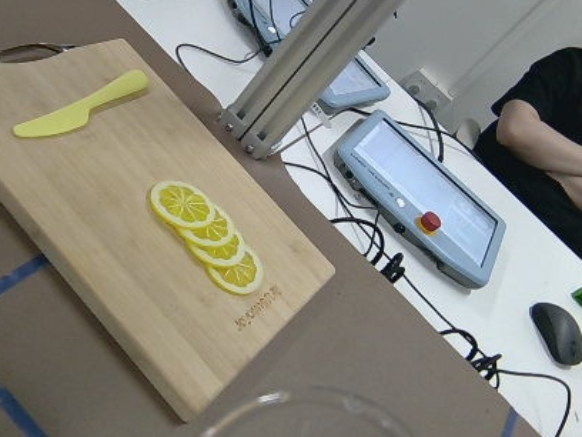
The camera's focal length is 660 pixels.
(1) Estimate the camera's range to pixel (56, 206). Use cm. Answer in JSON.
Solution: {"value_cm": 49.4}
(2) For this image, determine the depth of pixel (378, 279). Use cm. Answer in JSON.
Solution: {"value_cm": 71.6}
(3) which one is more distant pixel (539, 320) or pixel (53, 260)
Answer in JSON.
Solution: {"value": "pixel (539, 320)"}
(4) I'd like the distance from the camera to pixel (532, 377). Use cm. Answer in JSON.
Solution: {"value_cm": 97.5}
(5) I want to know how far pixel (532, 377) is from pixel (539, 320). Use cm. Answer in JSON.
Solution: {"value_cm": 12.6}
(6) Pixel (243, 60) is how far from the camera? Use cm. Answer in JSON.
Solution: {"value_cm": 104.0}
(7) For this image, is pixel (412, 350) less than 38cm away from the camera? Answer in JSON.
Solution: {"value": false}
